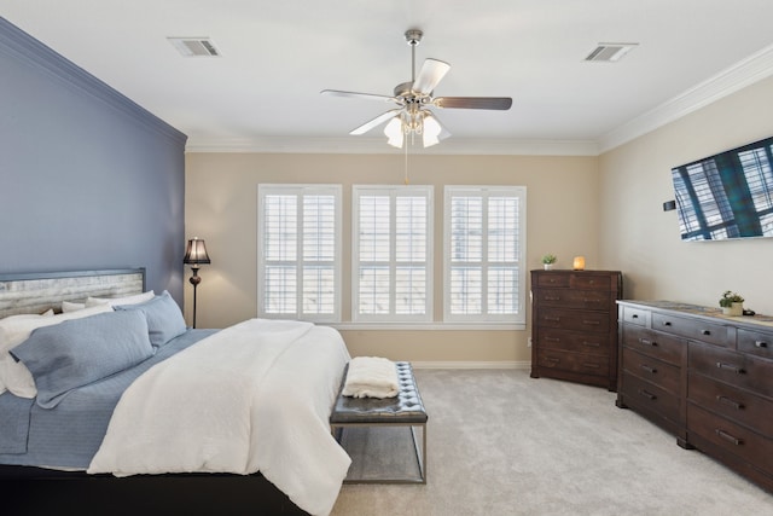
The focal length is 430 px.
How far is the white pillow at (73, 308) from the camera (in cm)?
306.4
